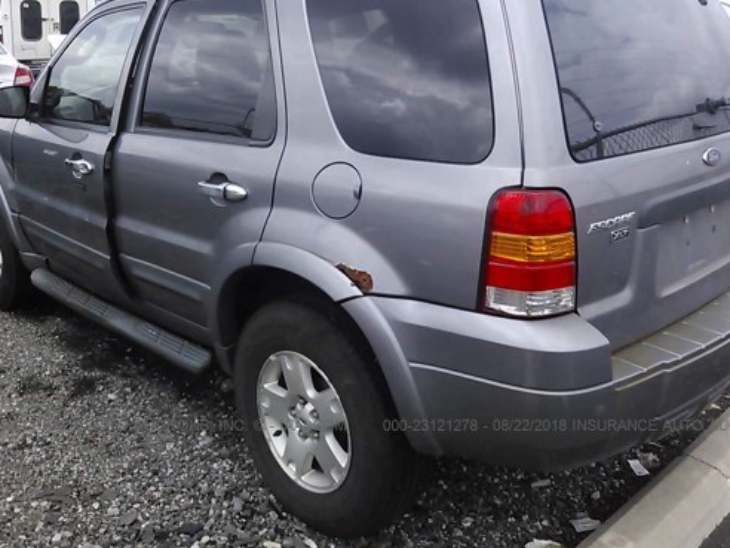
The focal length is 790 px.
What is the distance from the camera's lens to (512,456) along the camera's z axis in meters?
2.34

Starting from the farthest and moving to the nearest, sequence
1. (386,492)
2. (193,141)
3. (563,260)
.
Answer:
(193,141)
(386,492)
(563,260)

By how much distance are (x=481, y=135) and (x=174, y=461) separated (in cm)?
193

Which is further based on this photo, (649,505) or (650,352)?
(649,505)

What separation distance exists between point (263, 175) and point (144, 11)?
1.23m

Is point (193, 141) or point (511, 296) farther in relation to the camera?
point (193, 141)

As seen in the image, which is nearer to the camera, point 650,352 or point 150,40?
point 650,352

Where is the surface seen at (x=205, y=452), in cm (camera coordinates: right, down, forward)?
(-67, 74, 335)

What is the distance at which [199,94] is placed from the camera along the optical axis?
3089 millimetres

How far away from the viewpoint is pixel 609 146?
90.2 inches

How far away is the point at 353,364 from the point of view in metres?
2.50

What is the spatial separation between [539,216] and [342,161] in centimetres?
69

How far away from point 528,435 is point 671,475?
110 cm

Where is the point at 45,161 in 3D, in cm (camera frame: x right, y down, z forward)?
(-157, -55, 390)

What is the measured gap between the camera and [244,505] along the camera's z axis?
9.85 ft

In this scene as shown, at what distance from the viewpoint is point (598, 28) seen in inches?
93.2

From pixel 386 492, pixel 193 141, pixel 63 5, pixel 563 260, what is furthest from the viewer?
pixel 63 5

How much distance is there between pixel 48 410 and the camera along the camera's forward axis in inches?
144

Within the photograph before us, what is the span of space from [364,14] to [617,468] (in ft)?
6.94

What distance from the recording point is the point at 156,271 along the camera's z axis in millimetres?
3312

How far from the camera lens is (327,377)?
2.60m

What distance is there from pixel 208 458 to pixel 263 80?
61.3 inches

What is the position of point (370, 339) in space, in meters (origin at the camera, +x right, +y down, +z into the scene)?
(0.02, 0.19, 2.38)
